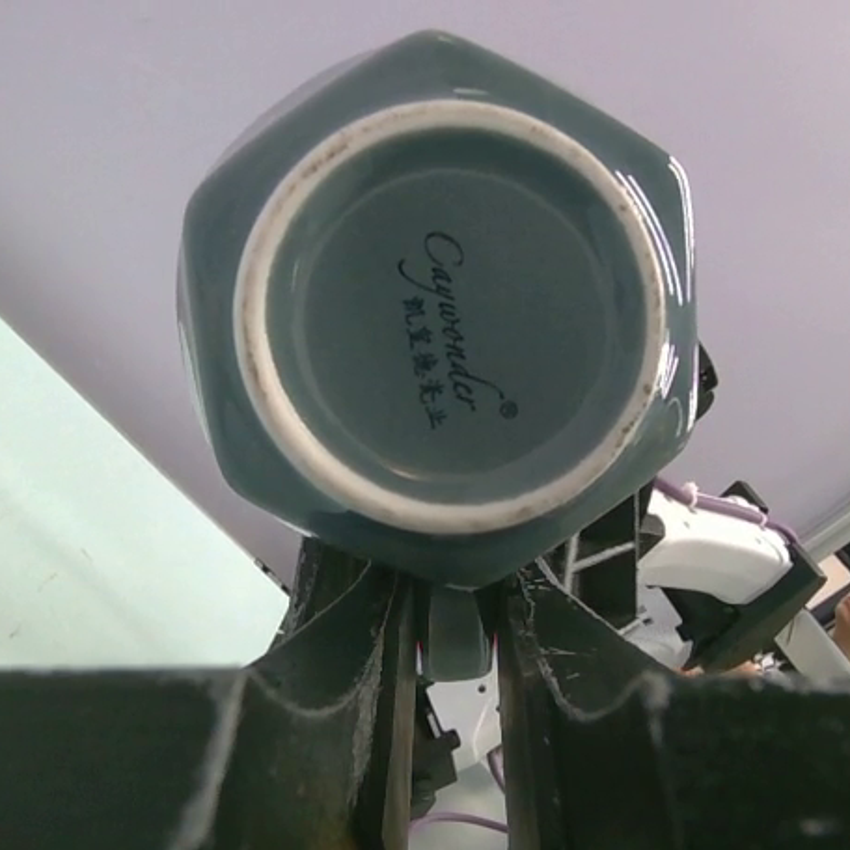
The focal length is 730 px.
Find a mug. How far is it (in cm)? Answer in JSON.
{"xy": [437, 321], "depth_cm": 8.9}
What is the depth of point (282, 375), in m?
0.087
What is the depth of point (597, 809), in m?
0.046
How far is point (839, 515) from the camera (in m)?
0.791
